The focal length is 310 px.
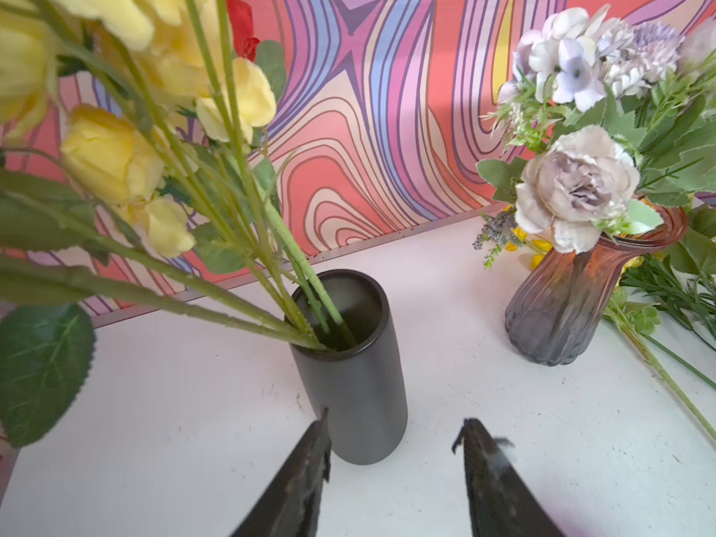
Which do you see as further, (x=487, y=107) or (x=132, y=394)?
(x=487, y=107)

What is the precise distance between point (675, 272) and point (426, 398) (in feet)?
1.427

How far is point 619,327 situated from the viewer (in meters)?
0.383

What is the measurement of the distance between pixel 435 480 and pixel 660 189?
1.101 ft

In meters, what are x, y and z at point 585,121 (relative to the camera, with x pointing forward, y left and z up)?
(0.186, -0.150, 0.090)

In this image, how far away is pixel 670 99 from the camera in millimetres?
202

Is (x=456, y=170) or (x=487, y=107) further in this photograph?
(x=456, y=170)

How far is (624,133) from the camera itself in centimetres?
21.1

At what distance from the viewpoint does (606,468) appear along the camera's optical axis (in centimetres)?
30.5

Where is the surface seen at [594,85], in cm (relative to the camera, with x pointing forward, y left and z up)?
(18.0, -15.2, 11.0)

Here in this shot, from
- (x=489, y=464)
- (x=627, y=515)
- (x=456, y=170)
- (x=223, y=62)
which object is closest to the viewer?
(x=489, y=464)

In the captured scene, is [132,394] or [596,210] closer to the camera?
[596,210]

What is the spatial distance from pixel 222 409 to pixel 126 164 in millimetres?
335

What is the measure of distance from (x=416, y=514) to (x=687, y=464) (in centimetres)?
29.5

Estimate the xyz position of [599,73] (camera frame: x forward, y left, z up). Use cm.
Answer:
(20.3, -17.5, 13.2)

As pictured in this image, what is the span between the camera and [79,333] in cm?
11.1

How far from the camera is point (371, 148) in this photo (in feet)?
1.530

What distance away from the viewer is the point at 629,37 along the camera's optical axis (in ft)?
0.712

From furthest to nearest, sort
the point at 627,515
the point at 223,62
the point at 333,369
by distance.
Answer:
the point at 627,515, the point at 333,369, the point at 223,62

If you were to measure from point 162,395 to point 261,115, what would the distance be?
400mm

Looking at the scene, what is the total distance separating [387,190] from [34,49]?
1.486 feet

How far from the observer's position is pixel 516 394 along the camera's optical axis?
0.363 meters

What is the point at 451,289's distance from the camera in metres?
0.468
